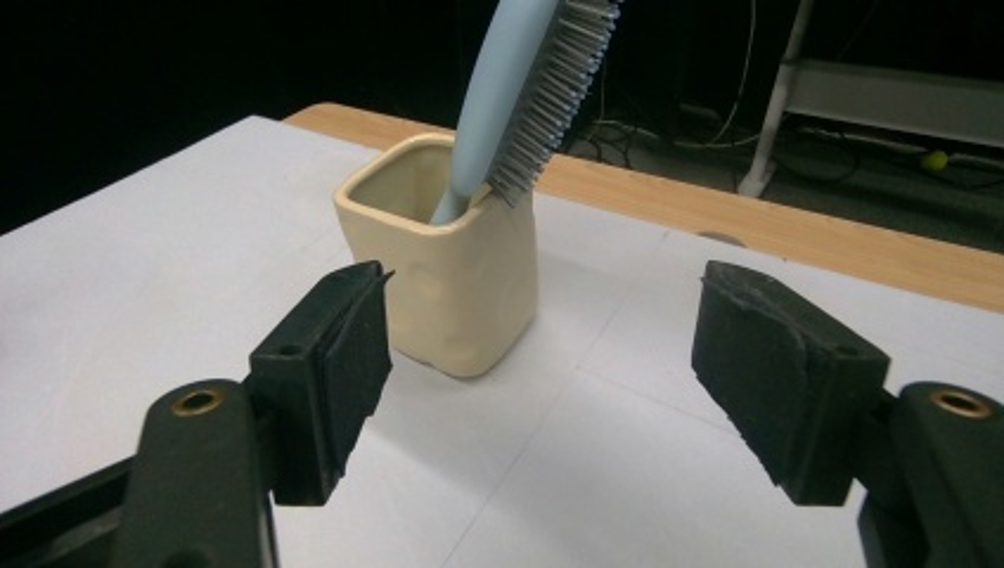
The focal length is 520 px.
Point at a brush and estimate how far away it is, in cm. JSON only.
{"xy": [548, 34], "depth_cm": 18.0}
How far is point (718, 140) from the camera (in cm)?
175.5
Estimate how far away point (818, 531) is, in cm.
21.8
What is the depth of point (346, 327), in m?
0.079
